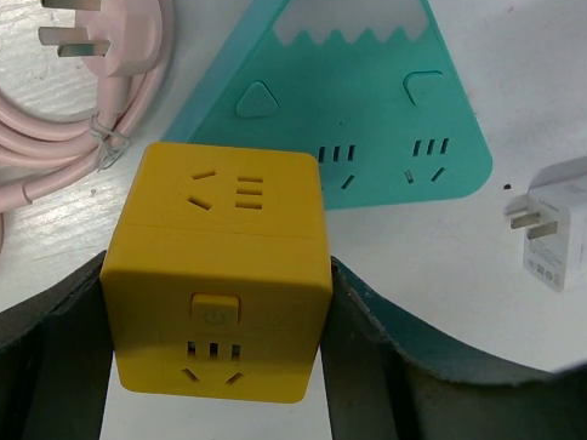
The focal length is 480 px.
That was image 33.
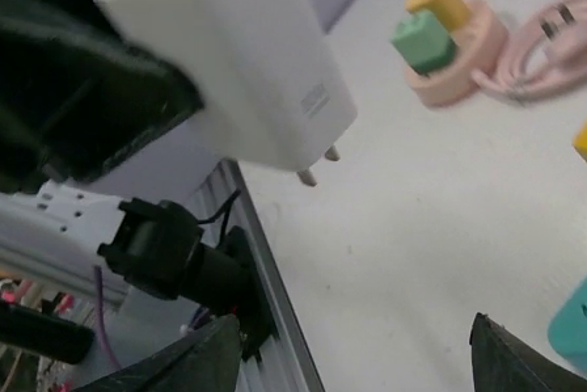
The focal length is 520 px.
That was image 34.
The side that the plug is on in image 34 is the right.
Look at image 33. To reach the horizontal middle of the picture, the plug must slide left.
